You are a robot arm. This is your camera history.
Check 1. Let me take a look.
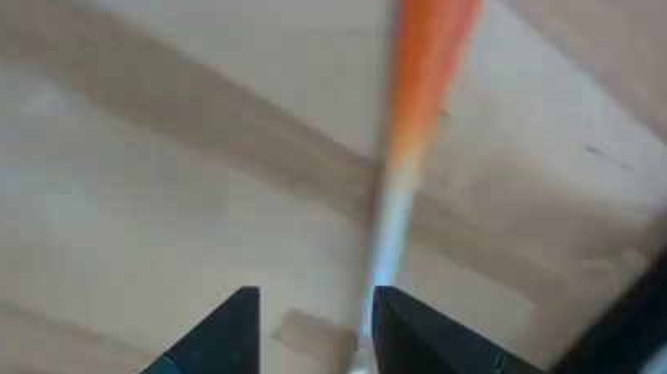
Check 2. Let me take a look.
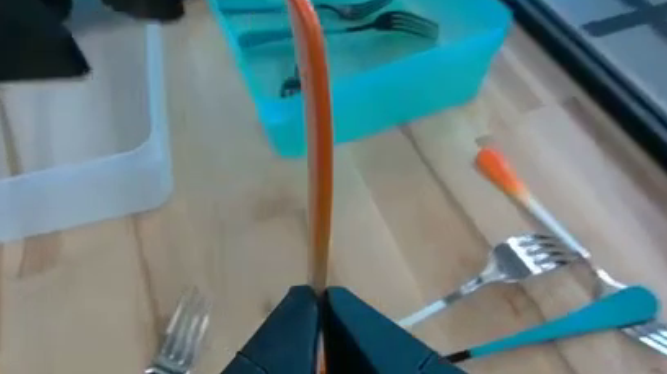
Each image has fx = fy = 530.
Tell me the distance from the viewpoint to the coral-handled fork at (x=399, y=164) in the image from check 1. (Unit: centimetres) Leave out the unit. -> 13.4
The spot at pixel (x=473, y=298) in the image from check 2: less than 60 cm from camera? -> yes
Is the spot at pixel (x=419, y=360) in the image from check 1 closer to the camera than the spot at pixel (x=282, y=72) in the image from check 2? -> yes
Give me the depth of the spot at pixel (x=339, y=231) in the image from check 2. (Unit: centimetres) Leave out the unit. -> 36.0
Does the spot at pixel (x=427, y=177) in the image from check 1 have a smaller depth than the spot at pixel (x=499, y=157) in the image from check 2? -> yes
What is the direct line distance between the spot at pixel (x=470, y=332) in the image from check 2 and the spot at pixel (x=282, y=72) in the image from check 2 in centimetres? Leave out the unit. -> 26.5
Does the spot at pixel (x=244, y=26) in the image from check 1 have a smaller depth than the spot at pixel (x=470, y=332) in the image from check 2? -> yes
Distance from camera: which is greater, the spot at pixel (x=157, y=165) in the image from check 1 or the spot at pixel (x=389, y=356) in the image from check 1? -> spot at pixel (x=157, y=165) in the image from check 1
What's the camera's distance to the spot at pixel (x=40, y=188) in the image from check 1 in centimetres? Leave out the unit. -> 11.4
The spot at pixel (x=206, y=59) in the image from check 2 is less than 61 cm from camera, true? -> yes
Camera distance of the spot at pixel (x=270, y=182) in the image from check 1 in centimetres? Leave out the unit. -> 12.8
